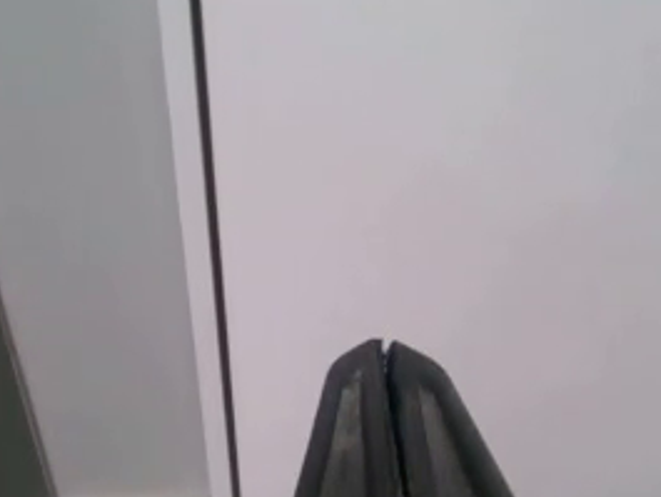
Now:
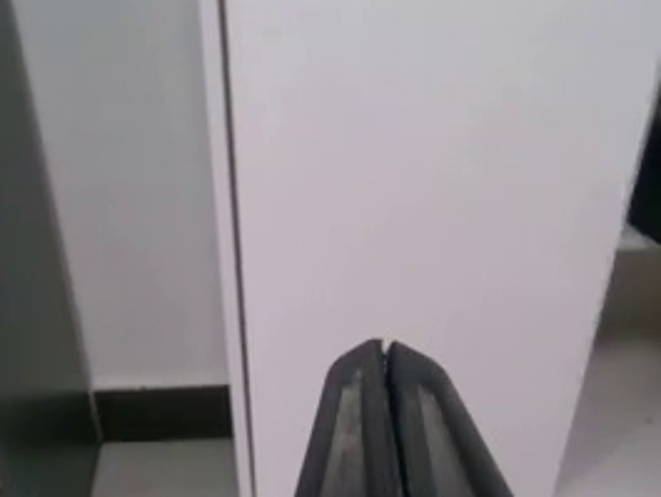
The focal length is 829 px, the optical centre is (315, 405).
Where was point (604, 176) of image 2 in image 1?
out of view
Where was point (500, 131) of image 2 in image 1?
[614, 299]
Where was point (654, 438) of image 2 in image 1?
out of view
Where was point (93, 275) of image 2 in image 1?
[57, 385]
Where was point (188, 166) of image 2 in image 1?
[171, 260]
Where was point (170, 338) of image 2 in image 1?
[152, 451]
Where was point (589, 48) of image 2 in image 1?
out of view
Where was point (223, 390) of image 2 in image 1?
out of view
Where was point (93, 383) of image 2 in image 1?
out of view
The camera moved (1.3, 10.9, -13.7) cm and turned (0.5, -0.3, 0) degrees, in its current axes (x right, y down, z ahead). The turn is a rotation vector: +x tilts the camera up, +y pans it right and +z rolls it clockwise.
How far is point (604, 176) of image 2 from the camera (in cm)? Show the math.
Match in image 1: out of view, so can't triangulate
Depth ≈ 46.0 cm
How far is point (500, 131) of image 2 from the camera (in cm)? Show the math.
Match in image 1: (614, 299)
Lens distortion: small
Corrected for the turn = (614, 299) rotated by (-0.5, 0.3, 0) degrees = (619, 306)
Shift in y = 306 − 131 = 175 px
Pixels from centre = 306 − 405 = -99 px
Depth = (focal length × move down − pixels from centre × move ahead) ÷ shift = (829 × 10.9 − (-99) × (-13.7)) ÷ 175 = (9036.1 − 1356.3) ÷ 175 = 7679.8 ÷ 175 = 43.9 cm
